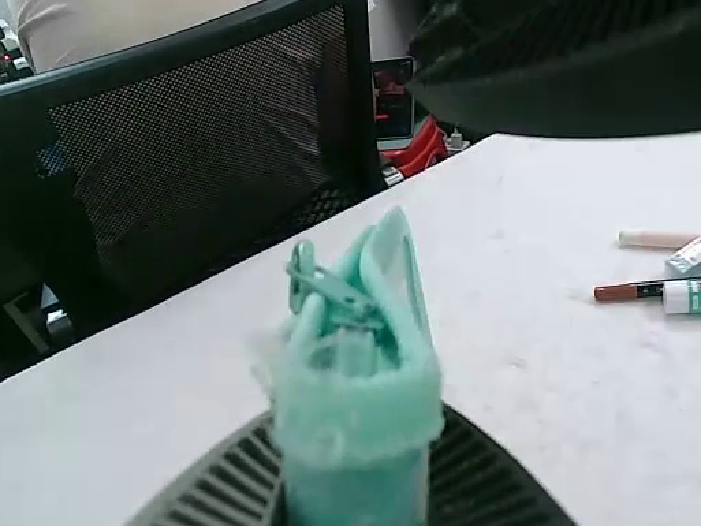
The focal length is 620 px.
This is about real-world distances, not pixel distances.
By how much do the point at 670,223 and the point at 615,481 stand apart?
0.759ft

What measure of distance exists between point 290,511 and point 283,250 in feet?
1.534

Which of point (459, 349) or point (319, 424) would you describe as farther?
point (459, 349)

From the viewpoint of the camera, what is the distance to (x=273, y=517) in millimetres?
94

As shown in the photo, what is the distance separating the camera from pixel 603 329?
1.252 ft

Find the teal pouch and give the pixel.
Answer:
(353, 355)

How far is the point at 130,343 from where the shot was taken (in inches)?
19.92

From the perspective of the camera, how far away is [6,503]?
396 millimetres

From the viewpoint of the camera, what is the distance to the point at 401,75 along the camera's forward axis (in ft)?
4.840

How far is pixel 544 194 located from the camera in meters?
0.526

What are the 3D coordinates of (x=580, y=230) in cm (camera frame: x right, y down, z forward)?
(17.8, -2.5, 47.2)

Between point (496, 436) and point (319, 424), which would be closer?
point (319, 424)

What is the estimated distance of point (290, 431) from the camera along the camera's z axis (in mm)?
95

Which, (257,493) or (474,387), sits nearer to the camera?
(257,493)

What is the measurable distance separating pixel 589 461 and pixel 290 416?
265 mm

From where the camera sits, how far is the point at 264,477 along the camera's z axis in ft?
0.332

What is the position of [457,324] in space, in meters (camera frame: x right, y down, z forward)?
(0.074, 0.043, 0.422)

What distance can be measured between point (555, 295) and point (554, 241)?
66 mm

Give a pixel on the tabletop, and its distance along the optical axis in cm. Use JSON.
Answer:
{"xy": [593, 410], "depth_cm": 33.5}
